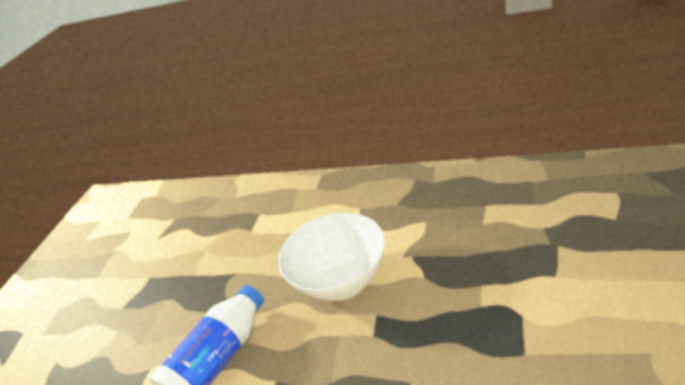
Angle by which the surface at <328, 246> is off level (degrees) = 55
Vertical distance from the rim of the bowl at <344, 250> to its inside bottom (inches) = 2
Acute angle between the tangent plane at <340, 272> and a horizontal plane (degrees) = 0
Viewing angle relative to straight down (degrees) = 54
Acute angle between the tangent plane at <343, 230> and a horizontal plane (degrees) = 63
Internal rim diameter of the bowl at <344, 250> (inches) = 5
